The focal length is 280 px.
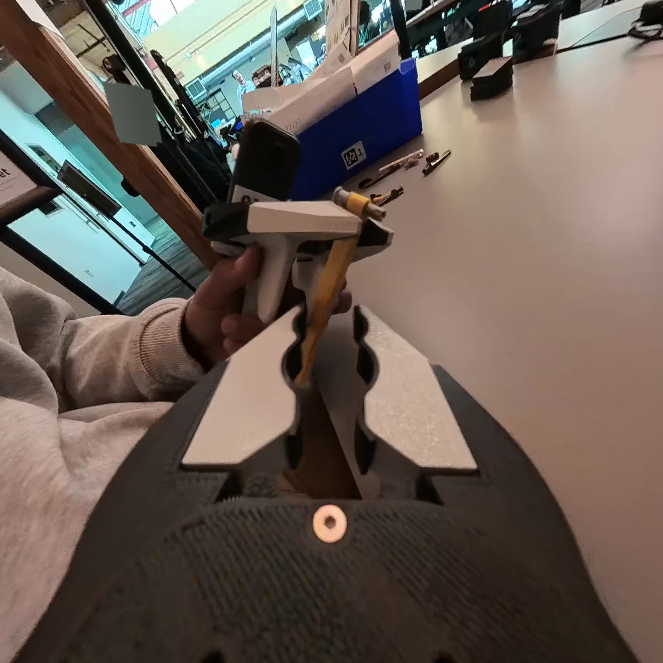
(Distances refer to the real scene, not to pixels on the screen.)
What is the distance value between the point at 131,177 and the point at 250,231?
6.190 feet

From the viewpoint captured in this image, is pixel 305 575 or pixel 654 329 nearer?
pixel 305 575

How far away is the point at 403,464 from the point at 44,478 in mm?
149

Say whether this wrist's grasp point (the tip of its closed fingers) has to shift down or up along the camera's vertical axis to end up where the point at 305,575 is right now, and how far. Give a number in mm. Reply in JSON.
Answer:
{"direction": "down", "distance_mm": 53}

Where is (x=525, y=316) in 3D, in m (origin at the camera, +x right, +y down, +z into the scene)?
(0.122, -0.010, 0.175)

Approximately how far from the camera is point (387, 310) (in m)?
0.24

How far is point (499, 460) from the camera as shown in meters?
0.07

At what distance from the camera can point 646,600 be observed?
3.55 inches

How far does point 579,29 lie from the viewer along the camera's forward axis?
49.1cm

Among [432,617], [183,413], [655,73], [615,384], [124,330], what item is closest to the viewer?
[432,617]

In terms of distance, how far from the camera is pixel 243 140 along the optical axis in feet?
0.68

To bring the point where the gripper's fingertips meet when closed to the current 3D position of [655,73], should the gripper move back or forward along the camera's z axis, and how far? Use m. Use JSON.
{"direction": "forward", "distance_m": 0.139}

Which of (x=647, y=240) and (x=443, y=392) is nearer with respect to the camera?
(x=443, y=392)

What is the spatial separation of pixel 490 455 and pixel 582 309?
0.15 meters

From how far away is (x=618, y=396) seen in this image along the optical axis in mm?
128

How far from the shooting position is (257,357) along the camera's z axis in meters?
0.10

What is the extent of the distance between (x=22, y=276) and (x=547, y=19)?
12.274 feet

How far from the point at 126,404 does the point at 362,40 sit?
19.872ft

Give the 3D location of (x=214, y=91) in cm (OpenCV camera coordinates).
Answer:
(-204.4, -420.0, 486.4)

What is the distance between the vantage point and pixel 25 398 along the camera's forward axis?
188 millimetres

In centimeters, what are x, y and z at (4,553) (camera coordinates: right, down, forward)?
(-11.8, 8.0, 10.1)

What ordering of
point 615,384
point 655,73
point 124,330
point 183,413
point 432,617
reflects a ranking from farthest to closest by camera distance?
point 655,73
point 124,330
point 615,384
point 183,413
point 432,617

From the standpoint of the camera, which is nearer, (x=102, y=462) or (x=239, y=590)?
(x=239, y=590)

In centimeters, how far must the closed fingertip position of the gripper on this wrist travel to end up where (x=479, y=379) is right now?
9.7

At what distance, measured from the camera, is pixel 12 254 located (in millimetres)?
2693

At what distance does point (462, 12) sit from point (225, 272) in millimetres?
2905

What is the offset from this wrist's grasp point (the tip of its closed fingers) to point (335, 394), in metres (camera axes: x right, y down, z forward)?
(0.003, 0.060, 0.050)
